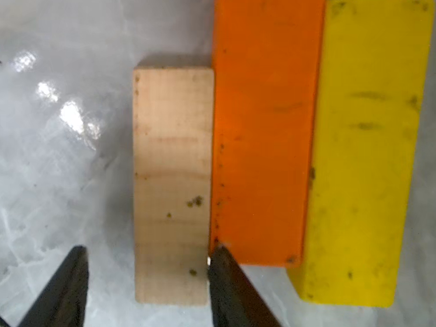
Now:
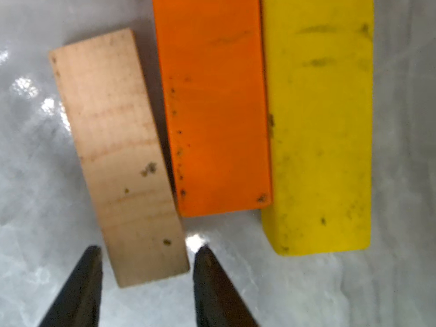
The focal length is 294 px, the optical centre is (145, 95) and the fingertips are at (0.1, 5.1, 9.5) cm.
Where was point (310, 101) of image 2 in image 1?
[353, 161]
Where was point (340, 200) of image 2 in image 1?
[368, 258]
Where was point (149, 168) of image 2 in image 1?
[196, 201]
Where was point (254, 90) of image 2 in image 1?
[299, 156]
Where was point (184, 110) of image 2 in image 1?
[230, 165]
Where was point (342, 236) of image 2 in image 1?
[367, 292]
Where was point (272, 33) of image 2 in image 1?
[325, 93]
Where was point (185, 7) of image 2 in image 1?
[245, 69]
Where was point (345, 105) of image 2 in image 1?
[389, 168]
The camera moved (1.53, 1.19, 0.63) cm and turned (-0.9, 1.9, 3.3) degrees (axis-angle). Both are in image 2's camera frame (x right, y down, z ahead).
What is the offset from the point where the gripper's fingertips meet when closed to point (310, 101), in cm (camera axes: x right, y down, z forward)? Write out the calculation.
In image 1: (353, 161)
Lens distortion: small, but non-square pixels can throw off triangulation
Depth by eye ≈ 8.4 cm
Right of the camera = (x − centre x) × depth / focal length = (310 − 145) × 8.4 / 294 = 4.7 cm
Down from the camera = (y − centre y) × depth / focal length = (101 − 95) × 8.4 / 294 = 0.2 cm
Offset = (right, down, depth) − fingertips = (4.7, 0.2, 8.4) − (0.1, 5.1, 9.5) = (4.6, -4.9, -1.1) cm
Between the fingers? no
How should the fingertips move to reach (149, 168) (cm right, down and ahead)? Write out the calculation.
In image 1: (196, 201)
Lens distortion: small
Without the rotation = (196, 201) rotated by (0.9, -1.9, -3.3) degrees = (192, 192)
Shift in x = 192 − 149 = 43 px
Pixels from centre = 192 − 145 = 47 px
Depth = (focal length × move right − pixels from centre × move ahead) / shift = (294 × 1.53 − 47 × 0.63) / 43 = (449.82 − 29.61) / 43 = 420.21 / 43 = 9.8 cm
Right of the camera = (x − centre x) × depth / focal length = (149 − 145) × 9.8 / 294 = 0.1 cm
Down from the camera = (y − centre y) × depth / focal length = (168 − 95) × 9.8 / 294 = 2.4 cm
Offset = (right, down, depth) − fingertips = (0.1, 2.4, 9.8) − (0.1, 5.1, 9.5) = (0.0, -2.7, 0.3) cm
Between the fingers? no
